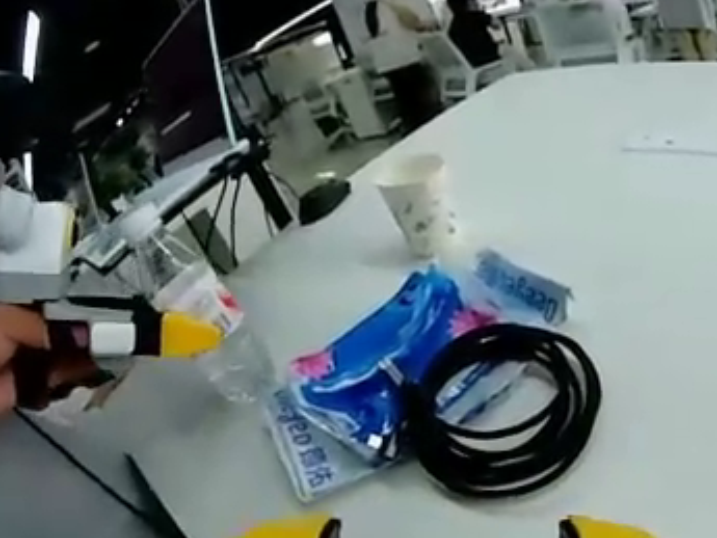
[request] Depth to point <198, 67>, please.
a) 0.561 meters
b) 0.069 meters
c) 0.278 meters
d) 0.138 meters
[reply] a) 0.561 meters
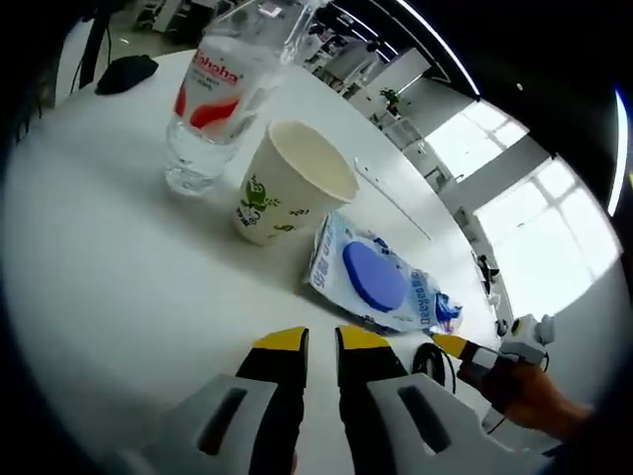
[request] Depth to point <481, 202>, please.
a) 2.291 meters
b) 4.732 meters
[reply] a) 2.291 meters
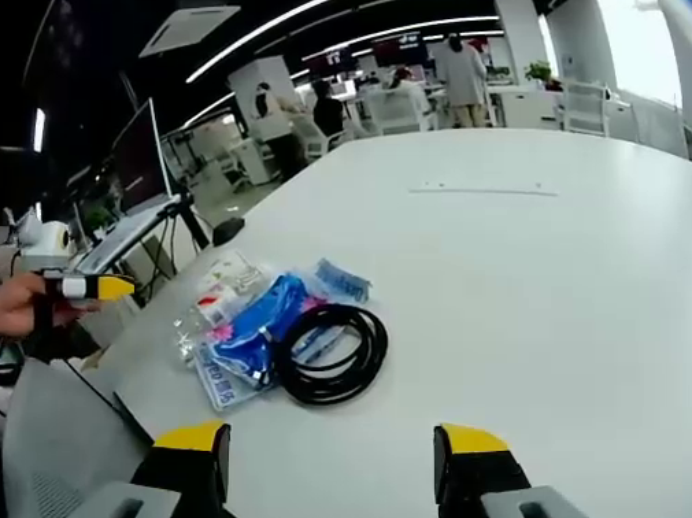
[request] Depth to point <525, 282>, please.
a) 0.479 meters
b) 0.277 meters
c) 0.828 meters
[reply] b) 0.277 meters
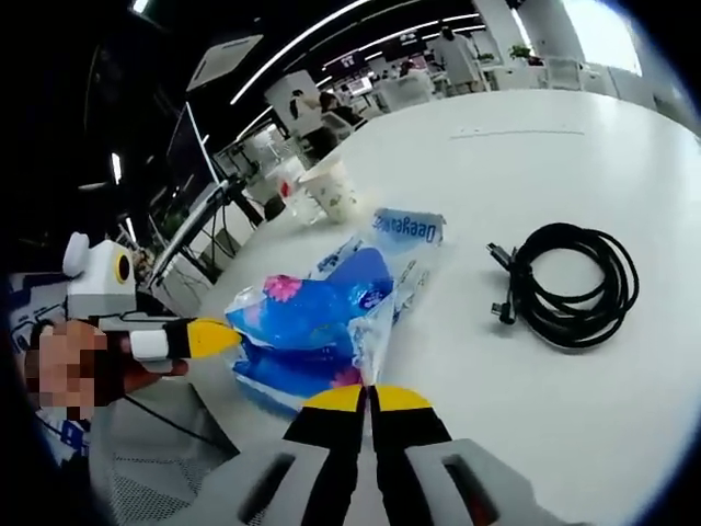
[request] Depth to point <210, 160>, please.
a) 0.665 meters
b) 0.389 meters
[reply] b) 0.389 meters
